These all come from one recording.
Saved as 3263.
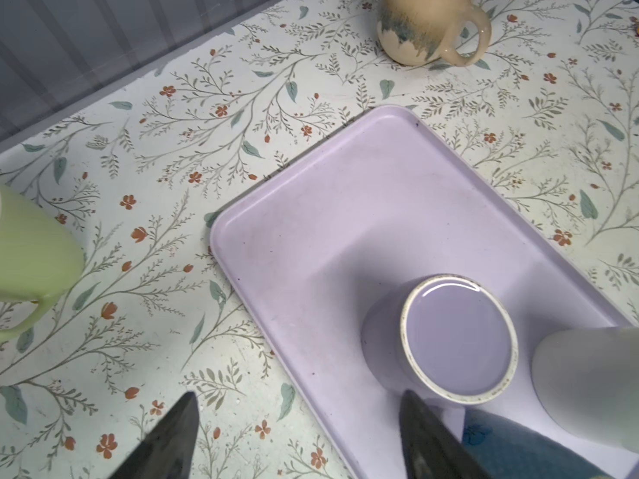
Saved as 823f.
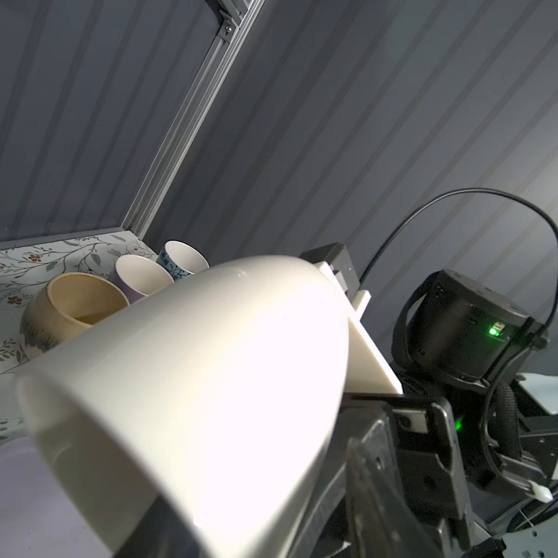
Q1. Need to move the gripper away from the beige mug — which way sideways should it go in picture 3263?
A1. left

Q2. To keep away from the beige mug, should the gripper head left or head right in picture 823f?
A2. right

